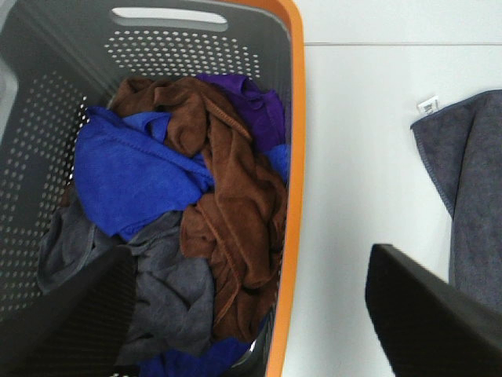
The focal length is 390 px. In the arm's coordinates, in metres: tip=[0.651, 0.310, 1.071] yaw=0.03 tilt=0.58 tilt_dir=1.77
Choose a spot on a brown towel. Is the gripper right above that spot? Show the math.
Brown towel: pixel (234, 227)
Spot straight below the gripper: (272, 260)
Error right in the image ≈ -0.037 m
Error up in the image ≈ 0.031 m
Image right, in the arm's axes = (cos(yaw), sin(yaw)) = (cos(0.03), sin(0.03)) = (1.000, 0.030)
Image up, in the arm's axes = (-sin(yaw), cos(yaw)) = (-0.030, 1.000)
Move = error right × image right + error up × image up = -0.037 × (1.000, 0.030) + 0.031 × (-0.030, 1.000) = (-0.038, 0.030) m
New position = tip + move = (0.651, 0.310) + (-0.038, 0.030) = (0.613, 0.340) m
Distance to move = √((-0.038)² + 0.030²) = 0.048 m
Lined up (within 0.02 m)? 0.048 ≥ 0.02, so no
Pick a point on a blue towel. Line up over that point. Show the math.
Blue towel: pixel (131, 180)
Spot straight below the gripper: (272, 260)
Error right in the image ≈ -0.148 m
Error up in the image ≈ 0.080 m
Image right, in the arm's axes = (cos(yaw), sin(yaw)) = (cos(0.03), sin(0.03)) = (1.000, 0.030)
Image up, in the arm's axes = (-sin(yaw), cos(yaw)) = (-0.030, 1.000)
Move = error right × image right + error up × image up = -0.148 × (1.000, 0.030) + 0.080 × (-0.030, 1.000) = (-0.150, 0.076) m
New position = tip + move = (0.651, 0.310) + (-0.150, 0.076) = (0.501, 0.386) m
Distance to move = √((-0.150)² + 0.076²) = 0.168 m
Lined up before moving (within 0.02 m)? 0.168 ≥ 0.02, so no
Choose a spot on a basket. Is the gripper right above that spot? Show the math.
Basket: pixel (68, 51)
Spot straight below the gripper: (272, 260)
Error right in the image ≈ -0.210 m
Error up in the image ≈ 0.210 m
Image right, in the arm's axes = (cos(yaw), sin(yaw)) = (cos(0.03), sin(0.03)) = (1.000, 0.030)
Image up, in the arm's axes = (-sin(yaw), cos(yaw)) = (-0.030, 1.000)
Move = error right × image right + error up × image up = -0.210 × (1.000, 0.030) + 0.210 × (-0.030, 1.000) = (-0.216, 0.204) m
New position = tip + move = (0.651, 0.310) + (-0.216, 0.204) = (0.435, 0.514) m
Distance to move = √((-0.216)² + 0.204²) = 0.297 m
Lined up (within 0.02 m)? 0.297 ≥ 0.02, so no
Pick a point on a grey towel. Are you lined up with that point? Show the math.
Grey towel: pixel (459, 139)
Spot straight below the gripper: (272, 260)
Error right in the image ≈ 0.219 m
Error up in the image ≈ 0.143 m
Image right, in the arm's axes = (cos(yaw), sin(yaw)) = (cos(0.03), sin(0.03)) = (1.000, 0.030)
Image up, in the arm's axes = (-sin(yaw), cos(yaw)) = (-0.030, 1.000)
Move = error right × image right + error up × image up = 0.219 × (1.000, 0.030) + 0.143 × (-0.030, 1.000) = (0.215, 0.150) m
New position = tip + move = (0.651, 0.310) + (0.215, 0.150) = (0.866, 0.460) m
Distance to move = √(0.215² + 0.150²) = 0.262 m
Lined up (within 0.02 m)? 0.262 ≥ 0.02, so no
